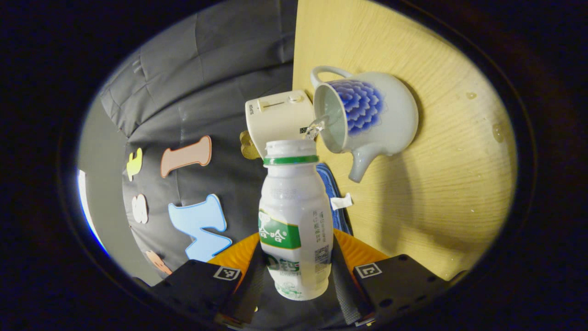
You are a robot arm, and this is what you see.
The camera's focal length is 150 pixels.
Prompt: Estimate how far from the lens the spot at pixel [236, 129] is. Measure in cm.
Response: Along the camera's viewing axis, the spot at pixel [236, 129] is 57.4 cm out.

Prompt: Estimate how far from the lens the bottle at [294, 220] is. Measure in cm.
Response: Along the camera's viewing axis, the bottle at [294, 220] is 8.5 cm out.

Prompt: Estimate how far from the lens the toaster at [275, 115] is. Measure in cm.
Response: Along the camera's viewing axis, the toaster at [275, 115] is 30.2 cm out.

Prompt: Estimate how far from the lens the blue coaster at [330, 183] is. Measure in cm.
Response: Along the camera's viewing axis, the blue coaster at [330, 183] is 32.7 cm out.

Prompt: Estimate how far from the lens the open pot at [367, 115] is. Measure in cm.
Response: Along the camera's viewing axis, the open pot at [367, 115] is 7.7 cm out.

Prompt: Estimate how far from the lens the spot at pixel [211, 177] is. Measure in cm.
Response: Along the camera's viewing axis, the spot at pixel [211, 177] is 51.5 cm out.

